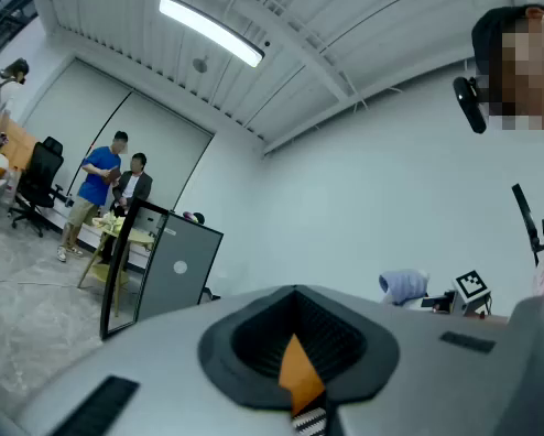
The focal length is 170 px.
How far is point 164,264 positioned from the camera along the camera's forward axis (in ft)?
2.145

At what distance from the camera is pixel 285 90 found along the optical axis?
194.8cm

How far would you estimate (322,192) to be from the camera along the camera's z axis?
1.442 m

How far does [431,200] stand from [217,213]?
2.291 meters

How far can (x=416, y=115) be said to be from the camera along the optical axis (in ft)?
3.118

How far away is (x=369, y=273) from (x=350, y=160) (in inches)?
38.50

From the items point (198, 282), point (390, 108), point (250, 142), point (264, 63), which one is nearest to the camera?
point (198, 282)

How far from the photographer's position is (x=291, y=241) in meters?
1.490

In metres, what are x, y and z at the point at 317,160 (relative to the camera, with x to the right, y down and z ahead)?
(0.478, -0.614, 1.645)

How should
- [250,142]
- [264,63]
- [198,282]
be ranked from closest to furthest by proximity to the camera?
1. [198,282]
2. [264,63]
3. [250,142]

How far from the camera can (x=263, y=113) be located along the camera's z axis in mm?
2413

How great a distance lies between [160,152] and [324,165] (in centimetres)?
205.6

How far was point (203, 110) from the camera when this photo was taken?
2211 millimetres

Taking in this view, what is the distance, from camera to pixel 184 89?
2037 mm

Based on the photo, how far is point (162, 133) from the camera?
1.915m

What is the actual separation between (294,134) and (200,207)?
5.241 ft

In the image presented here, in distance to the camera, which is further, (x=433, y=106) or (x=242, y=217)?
(x=242, y=217)

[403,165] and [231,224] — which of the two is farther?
[231,224]

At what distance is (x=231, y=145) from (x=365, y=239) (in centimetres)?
229.0

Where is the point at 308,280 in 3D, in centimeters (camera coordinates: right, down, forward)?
(27.2, 47.6, 120.2)

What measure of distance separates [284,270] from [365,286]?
0.692 meters

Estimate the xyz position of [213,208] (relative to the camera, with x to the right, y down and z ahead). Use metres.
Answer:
(-0.806, -0.122, 2.233)

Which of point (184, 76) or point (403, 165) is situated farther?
point (184, 76)
